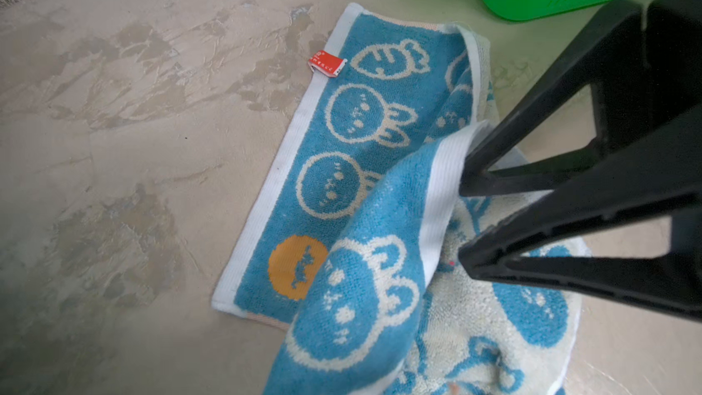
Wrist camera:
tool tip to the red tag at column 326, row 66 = 218 millimeters
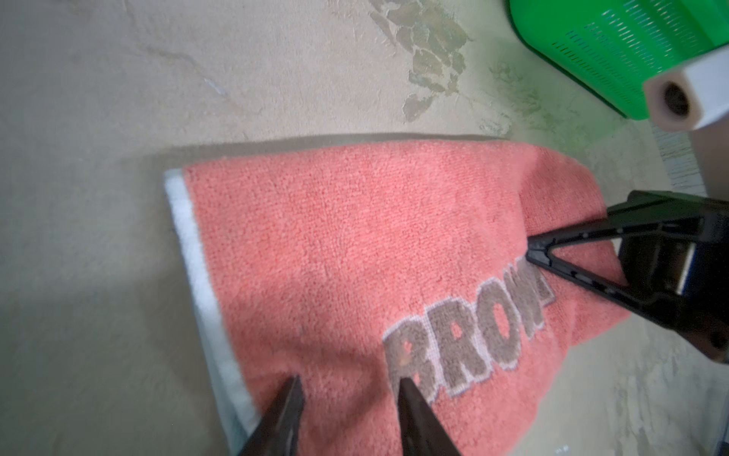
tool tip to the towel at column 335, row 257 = 40 millimeters
